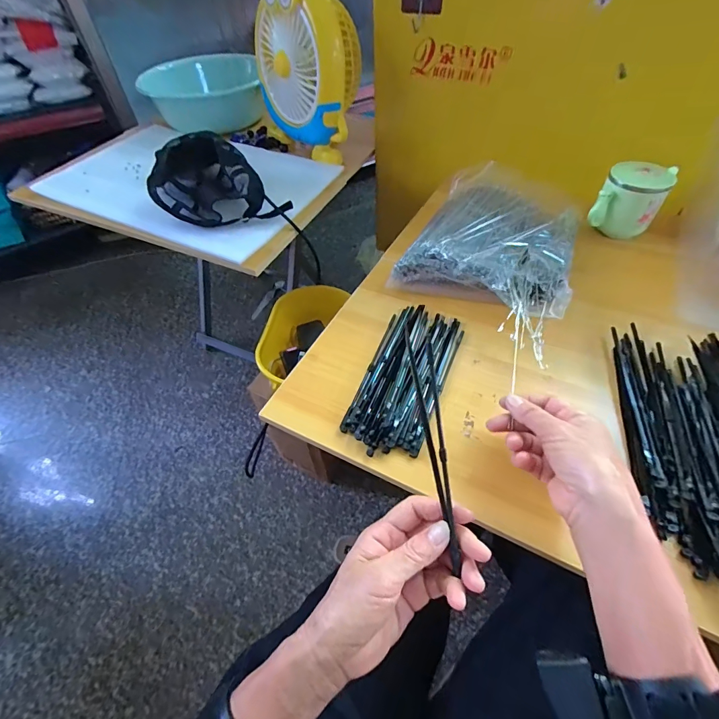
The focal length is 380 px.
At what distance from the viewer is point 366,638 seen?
0.840 feet

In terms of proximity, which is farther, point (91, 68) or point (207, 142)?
point (91, 68)

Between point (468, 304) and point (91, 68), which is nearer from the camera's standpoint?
point (468, 304)

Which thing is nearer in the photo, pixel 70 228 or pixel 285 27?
pixel 285 27

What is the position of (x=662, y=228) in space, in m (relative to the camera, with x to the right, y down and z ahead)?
(0.444, -0.193, 0.556)

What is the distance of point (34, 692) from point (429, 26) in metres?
1.286

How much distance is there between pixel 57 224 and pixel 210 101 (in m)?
0.847

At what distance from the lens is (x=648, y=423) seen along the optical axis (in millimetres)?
362

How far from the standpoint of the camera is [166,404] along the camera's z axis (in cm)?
104.5

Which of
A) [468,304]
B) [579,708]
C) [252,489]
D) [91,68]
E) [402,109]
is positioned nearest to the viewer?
[579,708]

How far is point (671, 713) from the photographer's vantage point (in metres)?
0.200

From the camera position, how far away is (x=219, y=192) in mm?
606

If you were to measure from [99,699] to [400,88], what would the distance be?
118.2 cm

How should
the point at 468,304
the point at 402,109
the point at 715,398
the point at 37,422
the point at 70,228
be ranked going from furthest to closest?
the point at 70,228 > the point at 37,422 > the point at 402,109 > the point at 468,304 > the point at 715,398

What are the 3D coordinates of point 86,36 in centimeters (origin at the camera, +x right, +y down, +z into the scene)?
(-74.3, -87.9, 103.2)

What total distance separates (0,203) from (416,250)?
1.519 metres

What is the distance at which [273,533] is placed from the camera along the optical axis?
822 millimetres

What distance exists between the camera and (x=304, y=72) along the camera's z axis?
66.8 centimetres

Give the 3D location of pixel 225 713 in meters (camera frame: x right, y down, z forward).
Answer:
(-0.090, 0.238, 0.254)

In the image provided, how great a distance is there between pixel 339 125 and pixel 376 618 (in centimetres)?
73.8

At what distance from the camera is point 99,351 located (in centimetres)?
116.0

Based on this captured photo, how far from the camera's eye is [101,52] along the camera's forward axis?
109.9cm

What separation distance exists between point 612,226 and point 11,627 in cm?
126.4
